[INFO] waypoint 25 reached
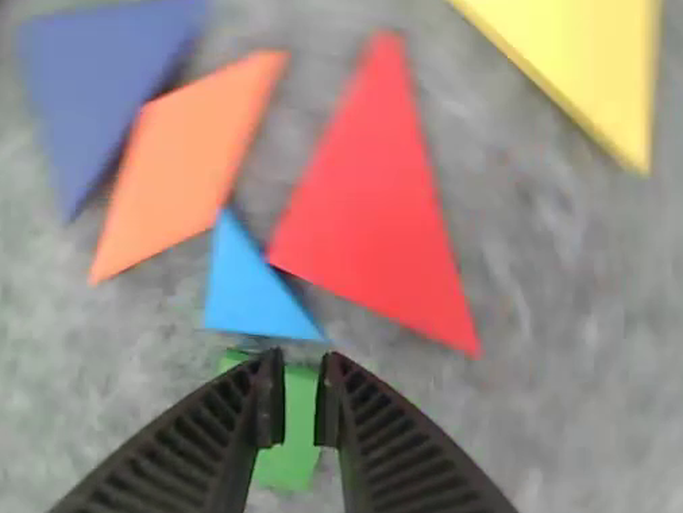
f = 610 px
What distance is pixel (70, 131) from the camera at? Somewhere near 15.8 cm.
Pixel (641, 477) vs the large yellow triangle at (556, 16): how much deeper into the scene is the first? Looks like 3.6 cm.
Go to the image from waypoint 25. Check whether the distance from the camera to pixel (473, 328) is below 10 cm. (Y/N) N
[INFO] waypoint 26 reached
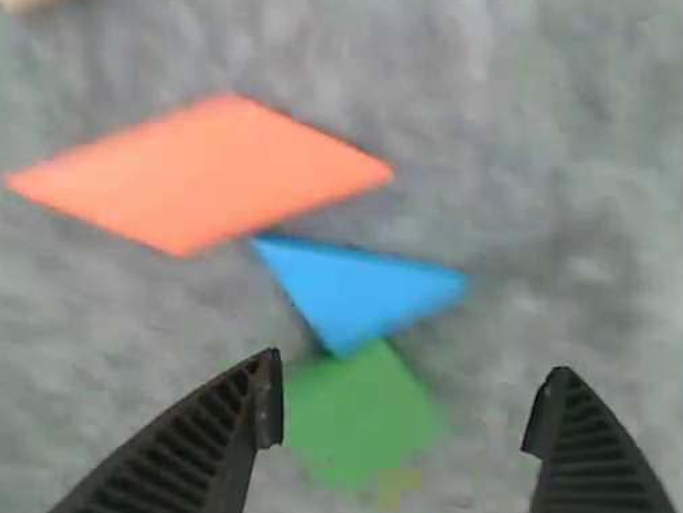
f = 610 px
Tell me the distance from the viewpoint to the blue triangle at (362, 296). It's about 14.4 cm away.
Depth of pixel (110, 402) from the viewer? 14.8 cm.
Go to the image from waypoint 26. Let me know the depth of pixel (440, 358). Maybe 16.4 cm.
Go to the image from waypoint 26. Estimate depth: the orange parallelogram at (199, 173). I'd estimate 12.7 cm.
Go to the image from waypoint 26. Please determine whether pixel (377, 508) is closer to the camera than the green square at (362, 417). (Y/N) N
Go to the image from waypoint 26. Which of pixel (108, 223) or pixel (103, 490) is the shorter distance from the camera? Closer: pixel (103, 490)
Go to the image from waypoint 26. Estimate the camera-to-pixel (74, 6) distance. Close to 11.6 cm.
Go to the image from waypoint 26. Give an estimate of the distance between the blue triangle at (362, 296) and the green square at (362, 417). Looks like 3.3 cm.
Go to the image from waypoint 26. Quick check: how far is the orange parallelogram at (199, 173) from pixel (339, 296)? approx 4.3 cm
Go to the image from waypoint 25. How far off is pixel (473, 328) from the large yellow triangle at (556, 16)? Close to 9.0 cm.
